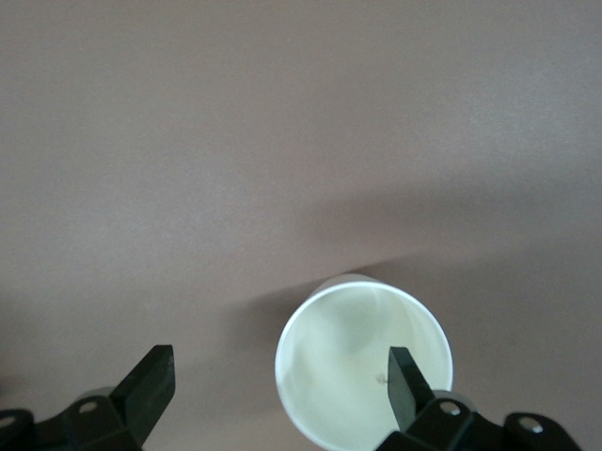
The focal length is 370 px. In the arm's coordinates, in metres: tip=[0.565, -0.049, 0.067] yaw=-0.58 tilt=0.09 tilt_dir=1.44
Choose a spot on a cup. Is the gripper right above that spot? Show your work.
Cup: pixel (337, 338)
Where the gripper would land: (281, 367)
Offset right in the picture ~ 0.028 m
Offset up in the picture ~ -0.007 m (measured in the arm's xy plane; from this camera angle, the point appears above the landing spot)
Picture right, in the arm's axes = (cos(yaw), sin(yaw)) = (cos(-0.58), sin(-0.58)) = (0.836, -0.548)
Picture up, in the arm's axes = (-sin(yaw), cos(yaw)) = (0.548, 0.836)
Move = offset right * picture right + offset up * picture up = 0.028 * (0.836, -0.548) + (-0.007) * (0.548, 0.836) = (0.020, -0.021) m
Goal = tip + move = (0.565, -0.049) + (0.020, -0.021) = (0.585, -0.070) m
Length of the move = sqrt(0.020**2 + (-0.021)**2) = 0.029 m
Lined up (within 0.02 m)? 0.029 >= 0.02, so no
